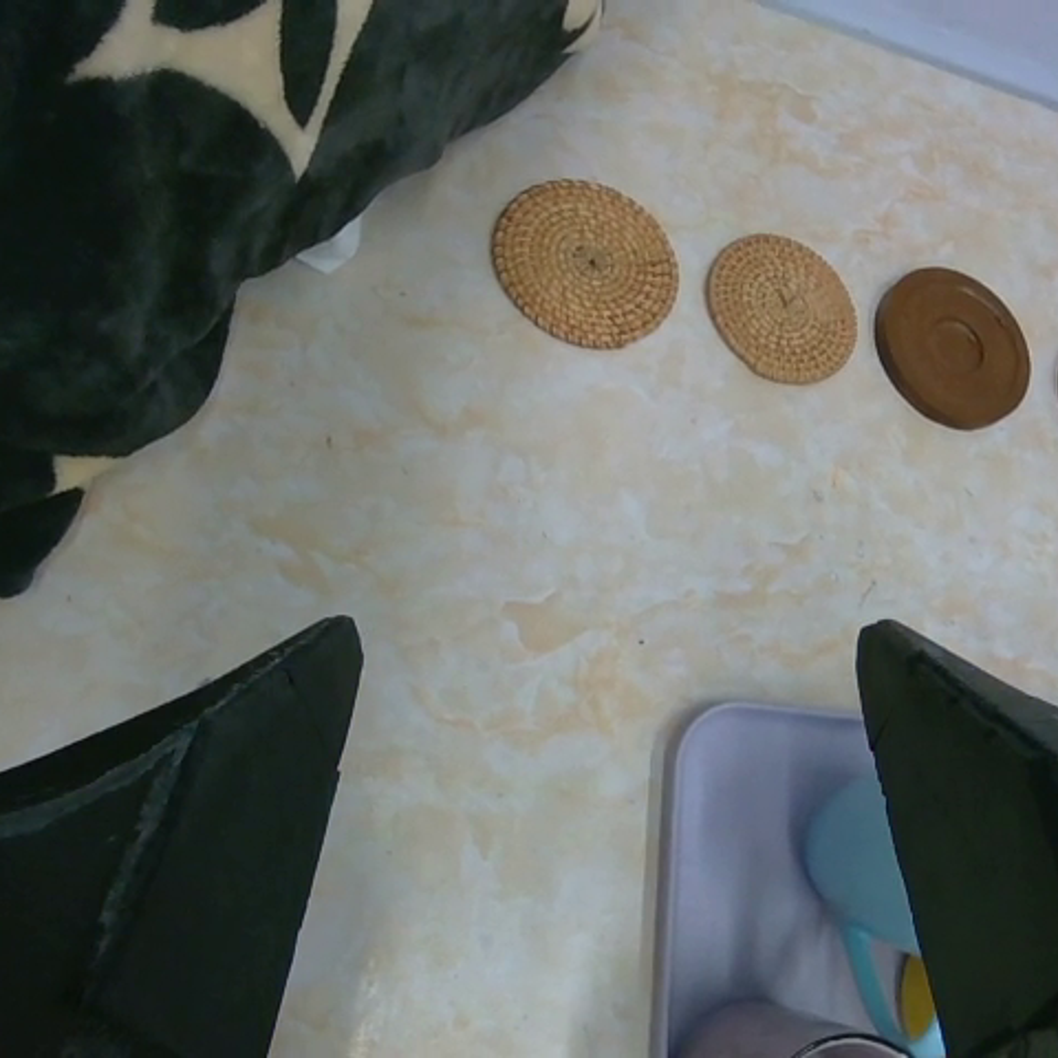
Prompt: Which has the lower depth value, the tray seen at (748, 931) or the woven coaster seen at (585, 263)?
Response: tray

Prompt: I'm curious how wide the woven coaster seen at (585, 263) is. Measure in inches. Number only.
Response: 4.2

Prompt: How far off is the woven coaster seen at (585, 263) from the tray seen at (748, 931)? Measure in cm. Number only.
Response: 35.5

